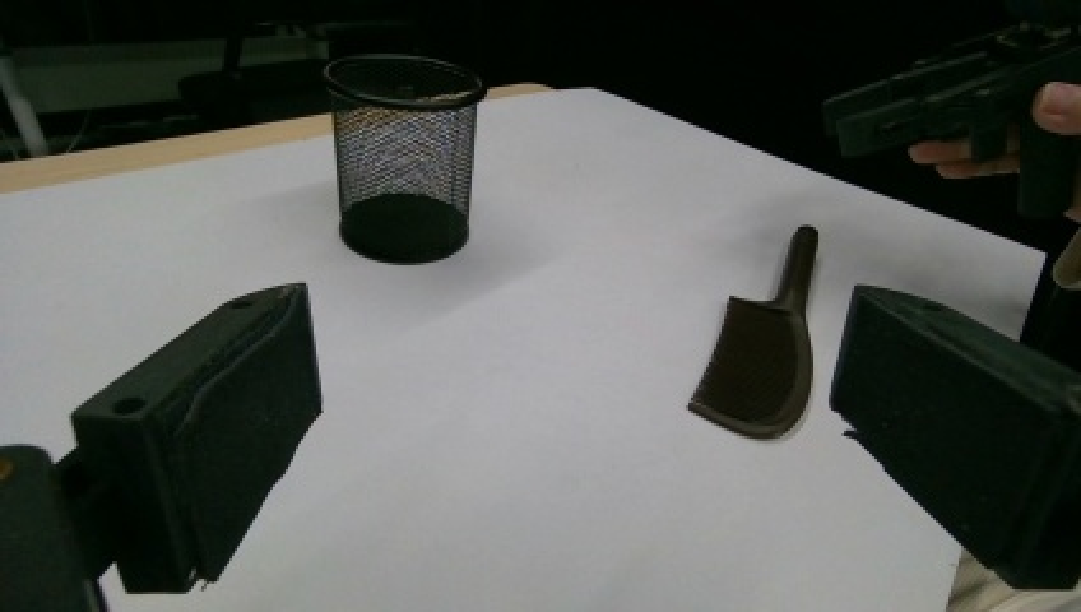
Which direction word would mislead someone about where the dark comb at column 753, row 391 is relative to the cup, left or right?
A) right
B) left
B) left
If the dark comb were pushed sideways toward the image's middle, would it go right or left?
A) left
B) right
A) left
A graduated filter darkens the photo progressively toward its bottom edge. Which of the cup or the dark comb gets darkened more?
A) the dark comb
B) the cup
A) the dark comb
